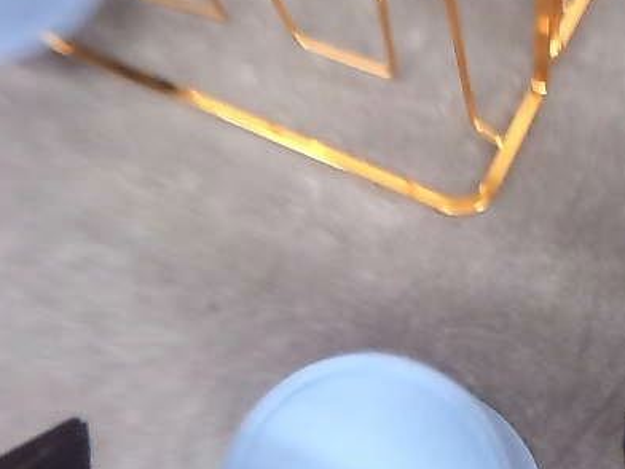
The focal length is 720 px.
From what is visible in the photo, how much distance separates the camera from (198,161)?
0.293 meters

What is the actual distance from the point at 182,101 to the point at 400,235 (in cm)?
11.1

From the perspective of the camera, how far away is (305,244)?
0.885 feet

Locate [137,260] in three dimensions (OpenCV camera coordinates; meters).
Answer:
(-0.067, 0.010, 0.282)

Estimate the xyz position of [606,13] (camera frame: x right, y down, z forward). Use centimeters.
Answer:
(11.5, -8.6, 28.0)

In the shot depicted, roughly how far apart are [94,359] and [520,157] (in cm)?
17.4

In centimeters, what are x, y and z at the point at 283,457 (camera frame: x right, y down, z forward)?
(-0.6, 4.2, 13.6)

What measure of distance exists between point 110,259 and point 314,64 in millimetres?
113

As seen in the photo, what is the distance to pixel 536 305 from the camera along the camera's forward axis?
0.796 feet

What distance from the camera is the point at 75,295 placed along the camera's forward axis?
0.926 ft

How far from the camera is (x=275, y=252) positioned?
0.271m

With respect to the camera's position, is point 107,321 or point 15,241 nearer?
point 107,321

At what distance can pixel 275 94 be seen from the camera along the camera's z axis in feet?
0.977

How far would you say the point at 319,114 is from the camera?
290 mm

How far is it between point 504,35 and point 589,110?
0.047 metres

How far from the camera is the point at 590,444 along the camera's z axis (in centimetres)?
22.2

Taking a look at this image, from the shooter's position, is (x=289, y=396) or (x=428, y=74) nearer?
(x=289, y=396)

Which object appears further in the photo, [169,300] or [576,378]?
[169,300]

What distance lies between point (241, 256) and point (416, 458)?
0.503 ft

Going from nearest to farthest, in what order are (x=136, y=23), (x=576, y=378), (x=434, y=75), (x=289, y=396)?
(x=289, y=396) < (x=576, y=378) < (x=434, y=75) < (x=136, y=23)

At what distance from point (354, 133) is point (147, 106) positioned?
0.090m

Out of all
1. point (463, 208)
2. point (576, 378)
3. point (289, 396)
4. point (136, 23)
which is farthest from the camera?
point (136, 23)

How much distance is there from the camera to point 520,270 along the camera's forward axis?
24.8cm
